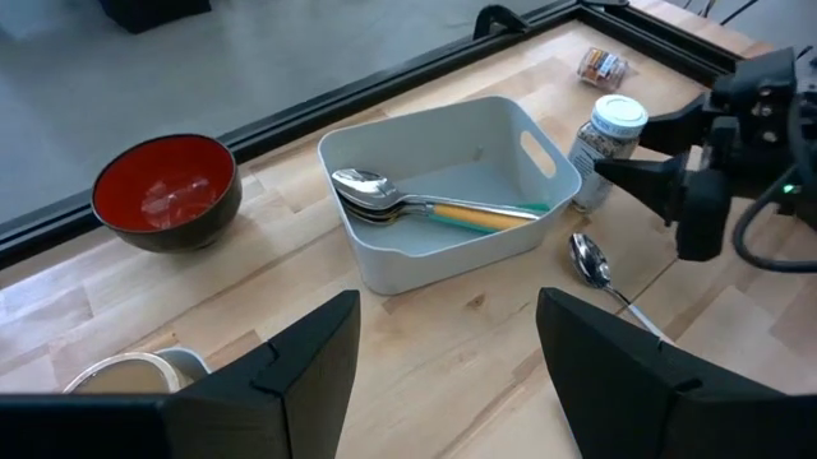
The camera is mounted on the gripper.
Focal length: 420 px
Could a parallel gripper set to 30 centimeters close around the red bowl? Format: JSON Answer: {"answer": true}
